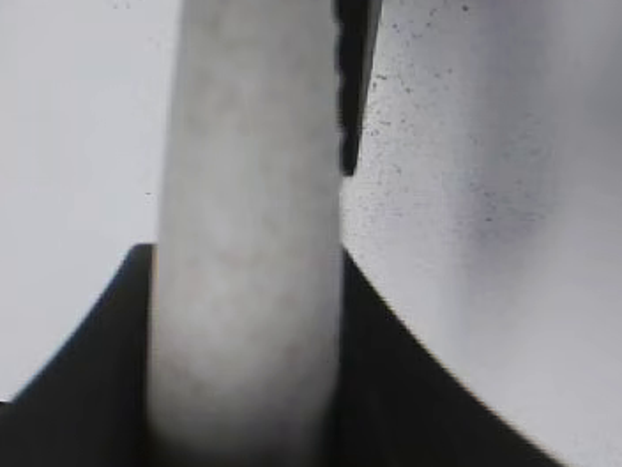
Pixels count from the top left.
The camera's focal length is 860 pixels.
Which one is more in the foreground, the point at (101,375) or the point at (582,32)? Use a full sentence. Measured from the camera, the closer of the point at (101,375) and the point at (582,32) is the point at (101,375).
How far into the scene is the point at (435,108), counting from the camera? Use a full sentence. The camera is separated from the point at (435,108) by 22.3 cm.
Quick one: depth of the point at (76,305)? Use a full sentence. Along the camera's viewing axis, the point at (76,305) is 27.2 cm out.
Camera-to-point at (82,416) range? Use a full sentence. Seen from the camera, the point at (82,416) lies at a depth of 7.9 cm.
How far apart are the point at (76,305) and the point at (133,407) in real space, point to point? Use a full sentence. The distance from the point at (76,305) to the point at (133,407) is 19.8 cm.
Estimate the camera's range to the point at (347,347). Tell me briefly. The depth of the point at (347,347) is 9.2 cm.
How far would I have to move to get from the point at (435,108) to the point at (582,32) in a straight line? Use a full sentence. The point at (435,108) and the point at (582,32) sit about 3.9 cm from each other.
